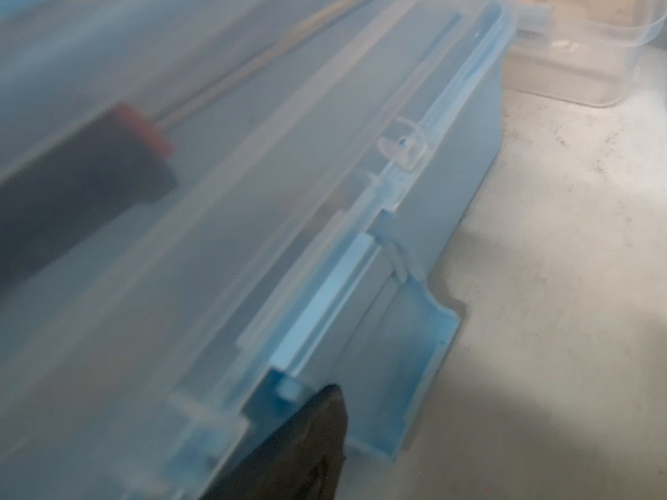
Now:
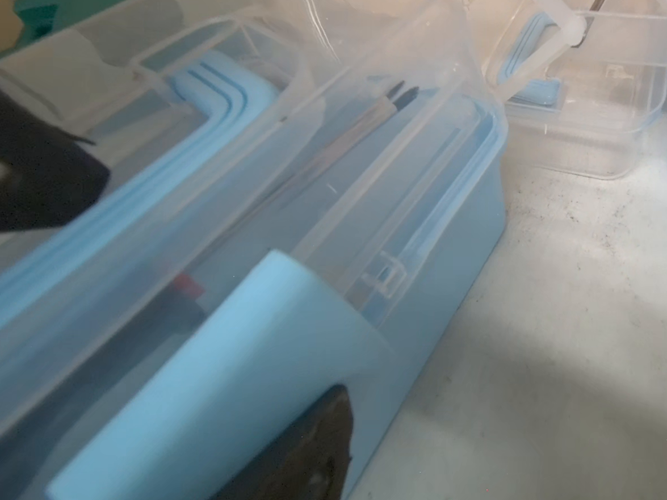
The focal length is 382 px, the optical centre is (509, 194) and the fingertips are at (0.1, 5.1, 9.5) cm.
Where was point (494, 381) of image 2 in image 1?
[482, 296]
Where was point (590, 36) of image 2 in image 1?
out of view
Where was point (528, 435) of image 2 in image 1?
[517, 349]
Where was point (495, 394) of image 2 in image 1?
[483, 309]
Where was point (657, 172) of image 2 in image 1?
[649, 102]
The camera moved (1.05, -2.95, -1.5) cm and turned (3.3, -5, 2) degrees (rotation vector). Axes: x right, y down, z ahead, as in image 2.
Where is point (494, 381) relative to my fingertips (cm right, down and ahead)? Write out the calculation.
Same point in image 1: (482, 296)
Lens distortion: small, but non-square pixels can throw off triangulation
Estimated depth: about 17.6 cm
Right of the camera: about -0.7 cm
Down from the camera: about 8.0 cm
Offset = (right, down, depth) - fingertips = (-0.7, 8.0, 17.6) - (0.1, 5.1, 9.5) = (-0.8, 2.9, 8.1) cm
Is that point where the fingertips would close? no
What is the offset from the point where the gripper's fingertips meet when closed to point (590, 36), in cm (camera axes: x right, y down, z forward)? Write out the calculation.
Same point in image 1: out of view, so can't triangulate
Estimated depth: about 19.1 cm
Right of the camera: about 4.1 cm
Down from the camera: about -7.3 cm
Offset = (right, down, depth) - fingertips = (4.1, -7.3, 19.1) - (0.1, 5.1, 9.5) = (4.0, -12.4, 9.6) cm
Is that point where the fingertips would close? no
